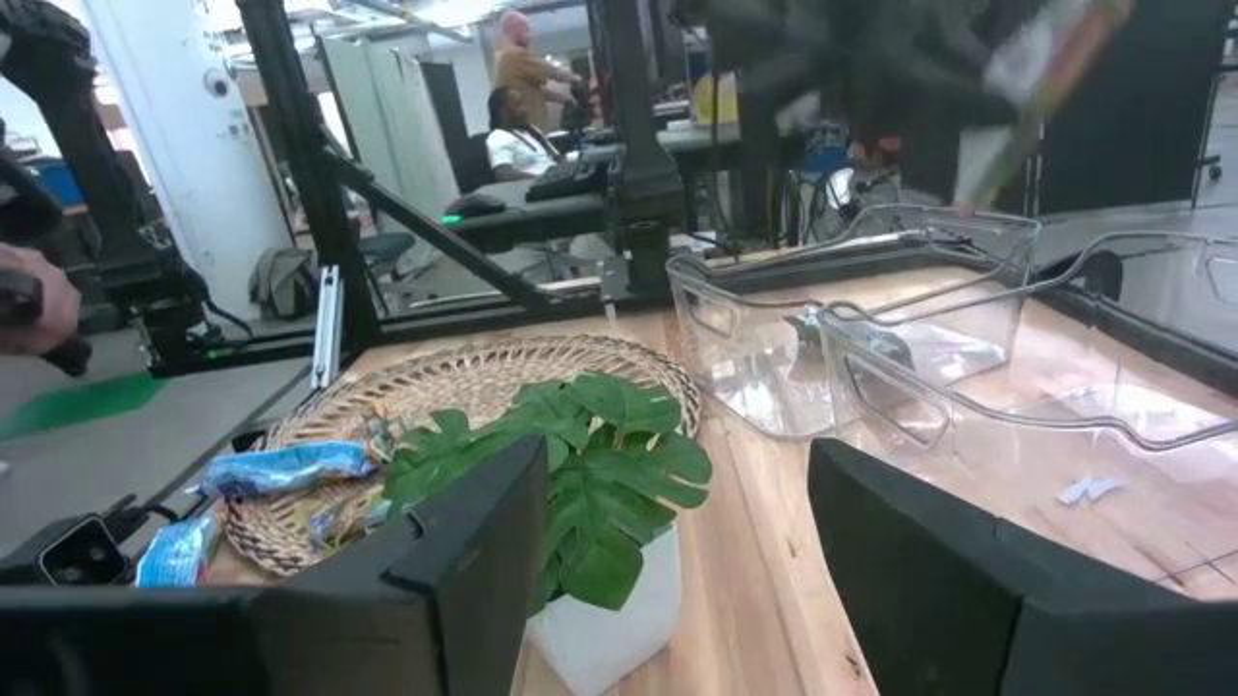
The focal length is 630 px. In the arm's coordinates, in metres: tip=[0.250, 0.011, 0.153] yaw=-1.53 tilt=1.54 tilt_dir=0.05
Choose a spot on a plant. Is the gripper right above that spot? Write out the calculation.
Plant: pixel (629, 470)
Spot straight below the gripper: below the image
Offset right in the image ≈ -0.017 m
Offset up in the image ≈ 0.103 m
Image right, in the arm's axes = (cos(yaw), sin(yaw)) = (cos(-1.53), sin(-1.53)) = (0.041, -0.999)
Image up, in the arm's axes = (-sin(yaw), cos(yaw)) = (0.999, 0.041)
Move = offset right × image right + offset up × image up = -0.017 × (0.041, -0.999) + 0.103 × (0.999, 0.041) = (0.102, 0.021) m
New position = tip + move = (0.250, 0.011) + (0.102, 0.021) = (0.352, 0.032) m
Length of the move = √(0.102² + 0.021²) = 0.104 m
Lined up (within 0.02 m)? 0.104 ≥ 0.02, so no
